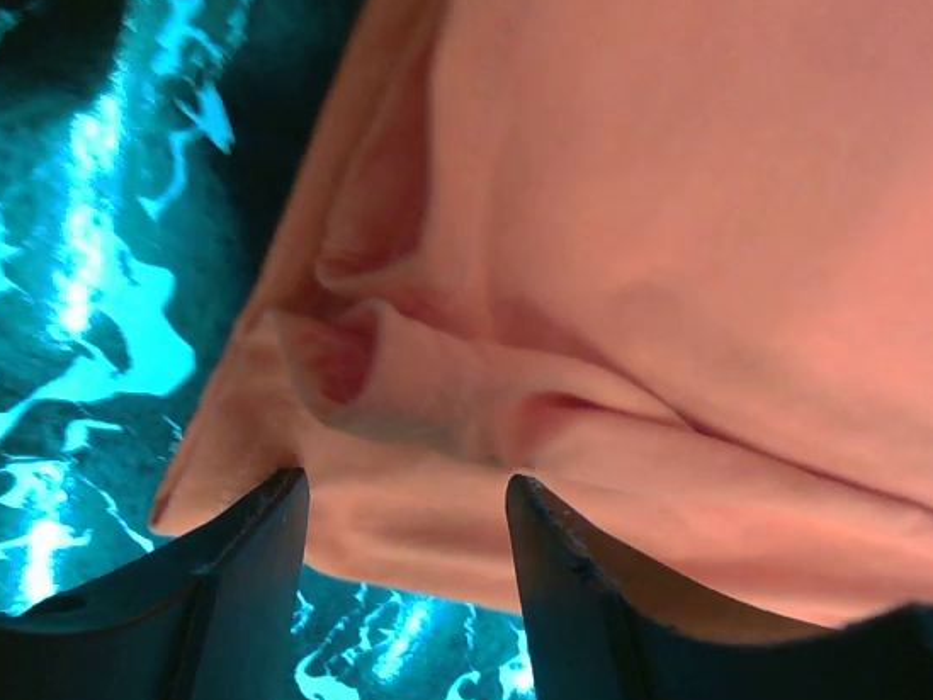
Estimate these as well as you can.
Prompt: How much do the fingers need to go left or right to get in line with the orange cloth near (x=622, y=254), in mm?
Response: right 44

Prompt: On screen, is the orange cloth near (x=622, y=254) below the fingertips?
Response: no

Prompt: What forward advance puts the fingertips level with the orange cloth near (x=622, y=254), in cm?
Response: 2.9

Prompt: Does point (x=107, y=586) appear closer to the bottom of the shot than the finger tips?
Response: yes

